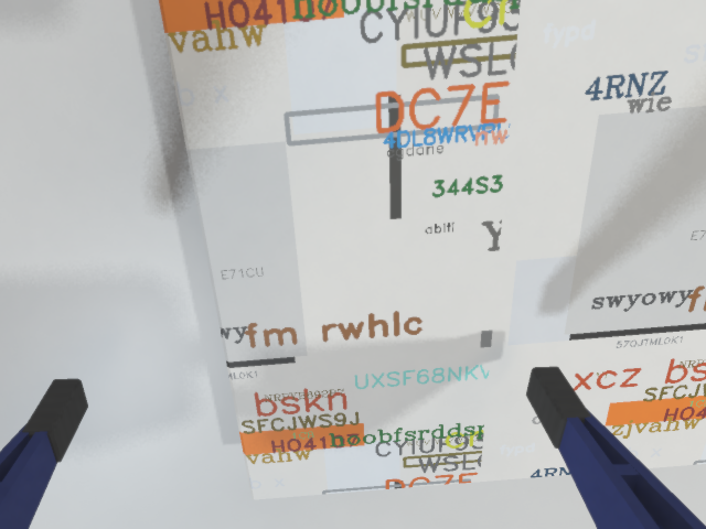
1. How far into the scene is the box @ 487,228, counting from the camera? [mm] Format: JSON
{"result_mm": 119}
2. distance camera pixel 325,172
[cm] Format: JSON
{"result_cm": 11.0}
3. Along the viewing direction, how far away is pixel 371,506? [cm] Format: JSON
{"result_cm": 19.3}
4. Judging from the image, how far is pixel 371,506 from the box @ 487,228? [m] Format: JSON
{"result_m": 0.123}
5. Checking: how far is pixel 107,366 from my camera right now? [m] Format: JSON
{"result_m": 0.157}
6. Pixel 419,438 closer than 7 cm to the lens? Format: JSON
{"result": false}
